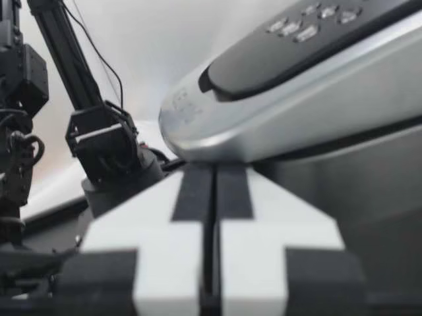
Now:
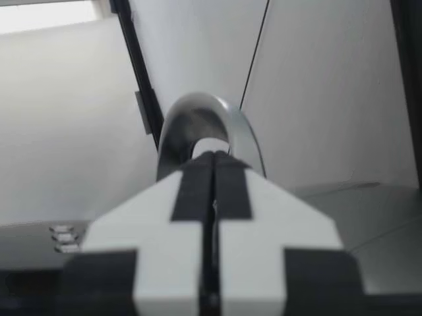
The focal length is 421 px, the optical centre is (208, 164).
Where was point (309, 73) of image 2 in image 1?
out of view
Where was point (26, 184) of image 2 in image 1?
[164, 11]
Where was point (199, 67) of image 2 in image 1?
out of view
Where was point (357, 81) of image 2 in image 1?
out of view
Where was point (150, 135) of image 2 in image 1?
out of view
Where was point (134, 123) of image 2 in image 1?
out of view
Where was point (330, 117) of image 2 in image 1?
out of view
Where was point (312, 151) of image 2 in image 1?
out of view
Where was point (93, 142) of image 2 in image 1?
out of view
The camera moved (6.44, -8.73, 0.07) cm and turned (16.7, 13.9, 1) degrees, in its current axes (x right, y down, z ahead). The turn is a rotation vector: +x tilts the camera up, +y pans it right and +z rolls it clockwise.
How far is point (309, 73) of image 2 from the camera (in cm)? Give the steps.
Match in image 1: out of view, so can't triangulate
Depth ≈ 37.1 cm
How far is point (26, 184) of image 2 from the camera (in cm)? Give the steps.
Match in image 1: (164, 11)
Lens distortion: small
Without the rotation = (164, 11) rotated by (-16.7, -13.9, -1) degrees = (60, 137)
Shift in y = 137 - 184 = -47 px
Pixels from centre = 137 - 164 = -27 px
Depth = (focal length · move down - pixels from centre · move ahead) / shift = (421 · (-8.73) - (-27) · 0.07) / (-47) = (-3675.33 - (-1.89)) / (-47) = -3673.44 / (-47) = 78.2 cm
